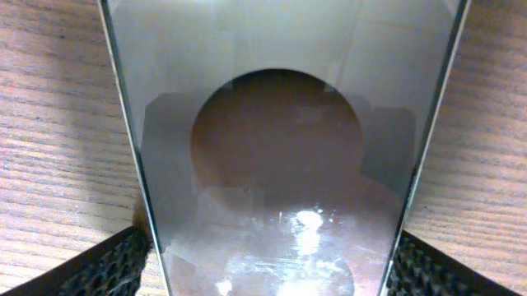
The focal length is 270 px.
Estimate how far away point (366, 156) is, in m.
0.080
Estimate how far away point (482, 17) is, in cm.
6.5
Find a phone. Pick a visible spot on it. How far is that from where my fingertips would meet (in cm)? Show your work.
Where the fingertips would meet: pixel (262, 242), depth: about 9.5 cm
Phone: pixel (281, 91), depth: about 7.2 cm
Ahead = object depth - fingertip depth = 7.2 - 9.5 = -2.3 cm
Right of the fingertips: about 0.5 cm
Down from the fingertips: about -4.9 cm
Distance = sqrt(ahead^2 + right^2 + down^2) = sqrt((-2.3)^2 + 0.5^2 + (-4.9)^2) = 5.4 cm
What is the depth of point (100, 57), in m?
0.069
